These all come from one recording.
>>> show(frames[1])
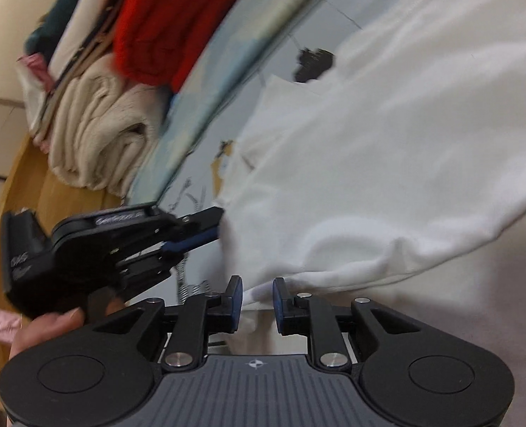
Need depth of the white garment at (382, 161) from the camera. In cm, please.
15.8 cm, roughly.
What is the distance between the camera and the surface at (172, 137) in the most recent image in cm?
Roughly 58.9 cm.
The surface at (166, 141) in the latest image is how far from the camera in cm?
The depth is 64.0 cm.
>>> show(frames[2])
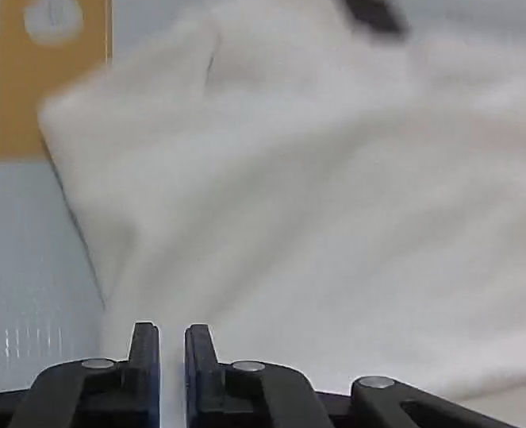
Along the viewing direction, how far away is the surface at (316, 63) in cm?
Close to 26.9 cm.
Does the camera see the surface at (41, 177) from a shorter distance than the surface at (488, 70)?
yes
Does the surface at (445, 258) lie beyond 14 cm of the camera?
yes
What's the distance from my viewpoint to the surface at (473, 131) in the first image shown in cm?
11.1 cm.
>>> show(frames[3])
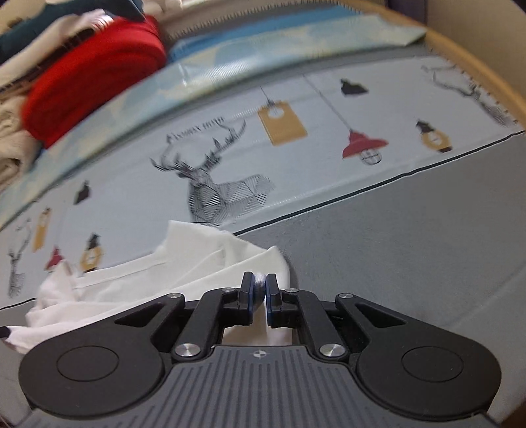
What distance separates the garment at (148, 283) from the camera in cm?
Maybe 30.0 cm.
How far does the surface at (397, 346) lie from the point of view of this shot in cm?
Roughly 5.3 cm from the viewpoint.
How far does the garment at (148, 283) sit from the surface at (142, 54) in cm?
68.7 cm
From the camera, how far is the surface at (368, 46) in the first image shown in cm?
I'd say 18.4 cm.
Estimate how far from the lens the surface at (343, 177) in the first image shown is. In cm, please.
The camera is 17.9 cm from the surface at (343, 177) in the first image shown.
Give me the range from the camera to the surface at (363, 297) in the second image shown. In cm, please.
Maybe 23.8 cm.
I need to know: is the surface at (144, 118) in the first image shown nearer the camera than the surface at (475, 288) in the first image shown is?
no
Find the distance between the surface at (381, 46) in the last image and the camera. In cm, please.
The depth is 49.1 cm.
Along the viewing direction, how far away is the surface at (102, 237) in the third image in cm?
About 37.8 cm.
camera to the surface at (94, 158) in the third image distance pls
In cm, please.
51.6 cm from the camera.
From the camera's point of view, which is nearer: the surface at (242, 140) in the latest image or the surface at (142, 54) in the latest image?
The closer one is the surface at (242, 140) in the latest image.
